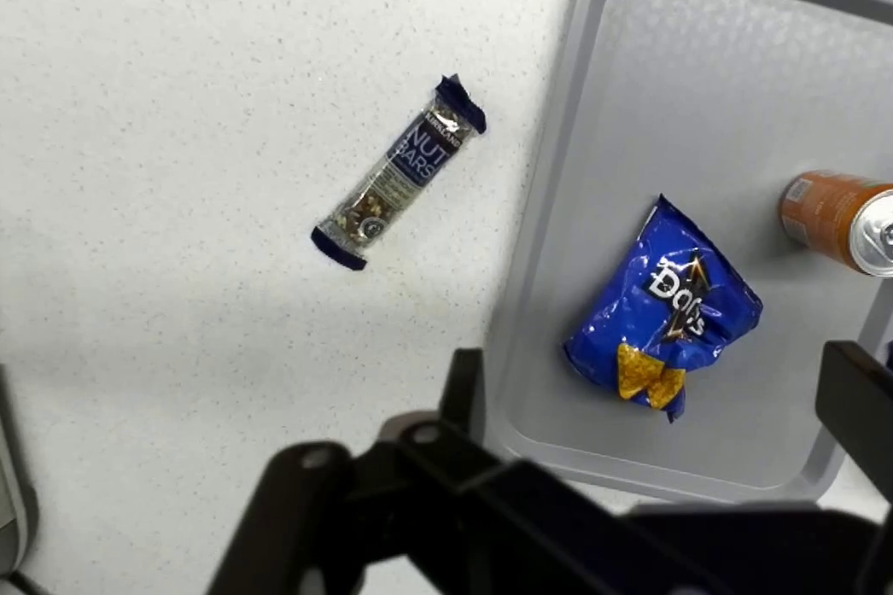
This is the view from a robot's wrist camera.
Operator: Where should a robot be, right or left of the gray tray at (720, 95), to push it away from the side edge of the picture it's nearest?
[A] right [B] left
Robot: A
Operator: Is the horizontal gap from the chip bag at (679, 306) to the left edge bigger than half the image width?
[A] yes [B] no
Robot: A
